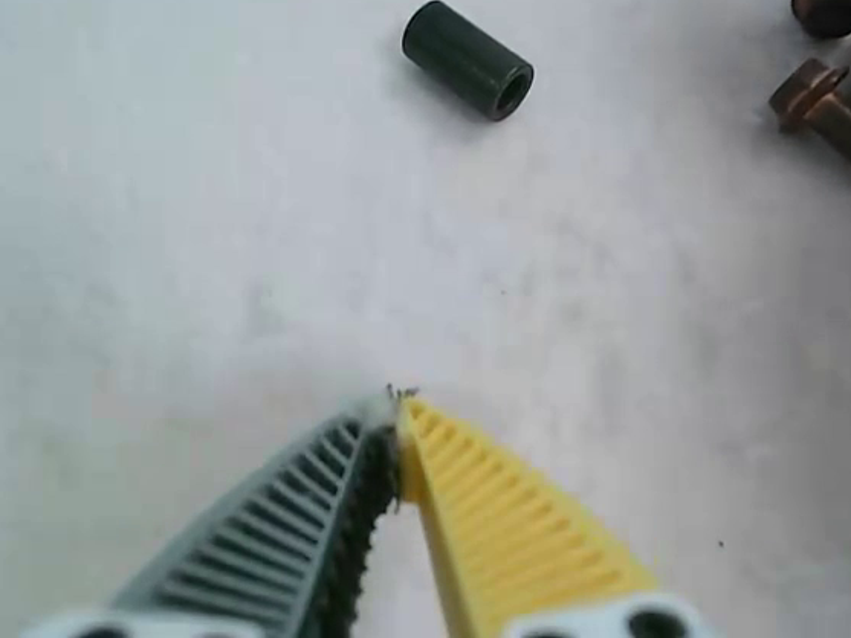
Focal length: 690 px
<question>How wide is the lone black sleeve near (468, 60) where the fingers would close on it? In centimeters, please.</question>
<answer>About 1.8 centimeters</answer>
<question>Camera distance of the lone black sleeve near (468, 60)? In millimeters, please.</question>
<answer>About 190 millimeters</answer>
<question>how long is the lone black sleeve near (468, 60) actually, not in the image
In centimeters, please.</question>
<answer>About 4.0 centimeters</answer>
